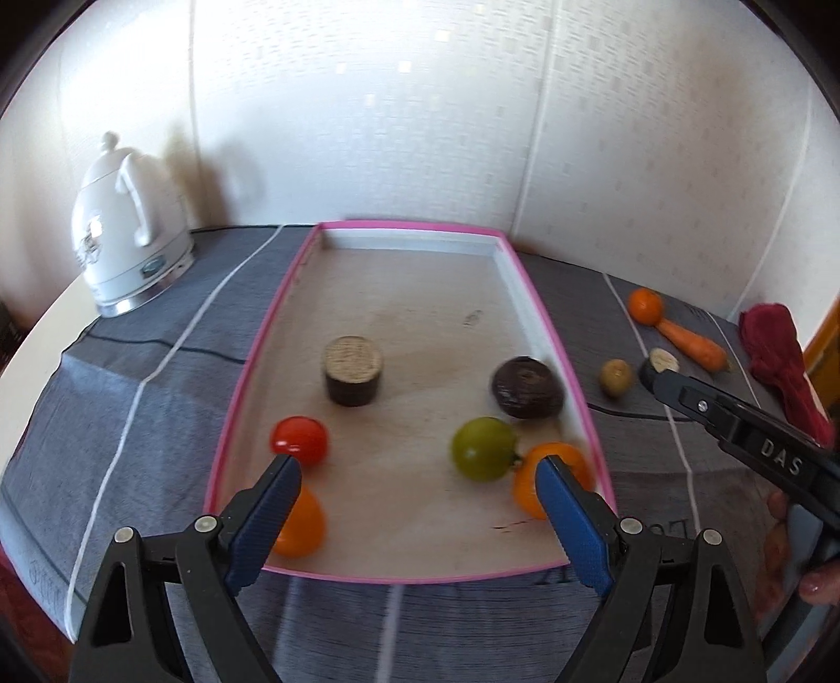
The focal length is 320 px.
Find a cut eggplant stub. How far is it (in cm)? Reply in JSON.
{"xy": [351, 359], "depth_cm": 17.6}
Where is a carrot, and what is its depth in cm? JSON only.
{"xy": [683, 338], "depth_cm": 24.6}
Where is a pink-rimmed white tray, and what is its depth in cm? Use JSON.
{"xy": [447, 302], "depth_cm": 26.0}
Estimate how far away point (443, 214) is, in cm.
31.9
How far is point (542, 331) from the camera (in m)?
0.215
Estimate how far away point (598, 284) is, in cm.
31.4
